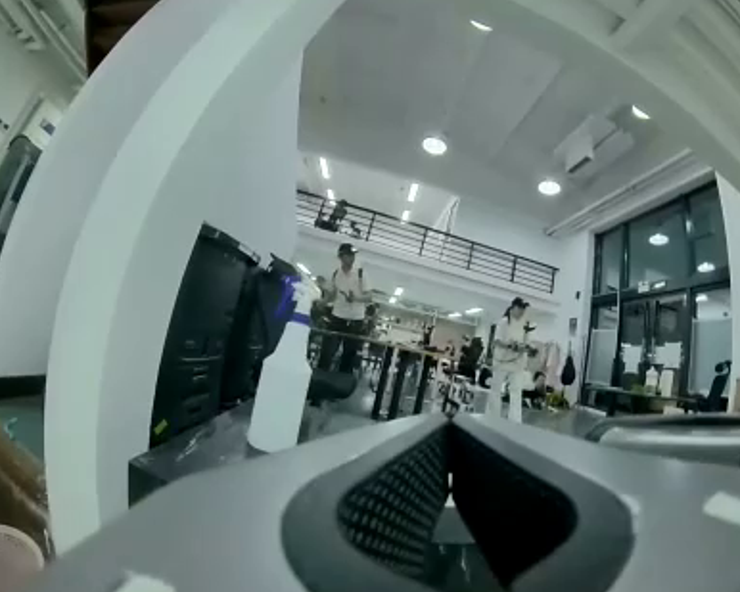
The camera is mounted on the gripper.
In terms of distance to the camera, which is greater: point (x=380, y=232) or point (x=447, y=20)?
point (x=380, y=232)
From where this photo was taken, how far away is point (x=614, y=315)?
4.54 meters
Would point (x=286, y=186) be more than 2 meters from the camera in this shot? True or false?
true
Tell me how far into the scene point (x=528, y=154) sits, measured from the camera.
4.99 meters
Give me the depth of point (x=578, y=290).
5.43 meters
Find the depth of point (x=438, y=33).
3.43 meters
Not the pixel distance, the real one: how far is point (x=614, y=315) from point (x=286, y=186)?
6.29 meters
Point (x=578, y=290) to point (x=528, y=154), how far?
3.32 meters
